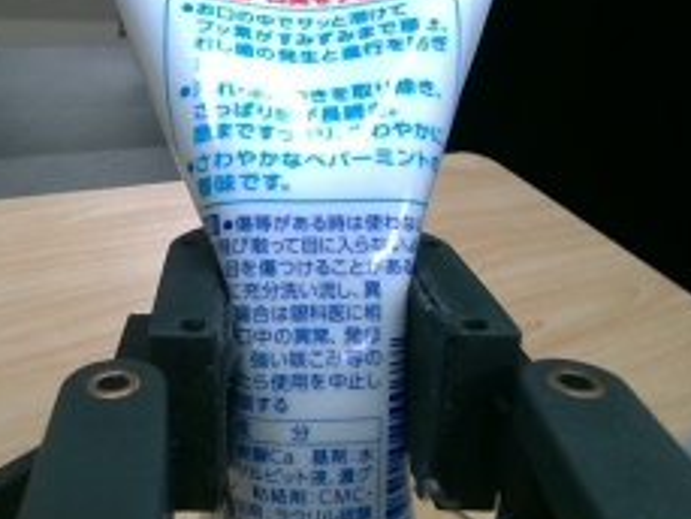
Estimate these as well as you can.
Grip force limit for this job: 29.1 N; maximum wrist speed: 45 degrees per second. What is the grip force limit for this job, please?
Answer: 29.1 N
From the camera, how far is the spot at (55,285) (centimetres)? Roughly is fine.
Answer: 30 cm
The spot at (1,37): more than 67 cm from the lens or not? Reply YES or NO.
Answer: YES
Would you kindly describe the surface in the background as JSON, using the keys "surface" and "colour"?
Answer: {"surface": "wood-grain tabletop", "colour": "light brown"}
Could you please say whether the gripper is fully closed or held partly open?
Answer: The gripper is held partly open, closed around an object rather than shut completely.
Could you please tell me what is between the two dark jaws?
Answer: A white tube with blue Japanese text is between the two dark jaws.
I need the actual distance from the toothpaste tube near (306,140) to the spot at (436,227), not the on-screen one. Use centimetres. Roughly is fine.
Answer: 37 cm
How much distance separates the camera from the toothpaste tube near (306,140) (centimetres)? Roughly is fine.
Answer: 9 cm
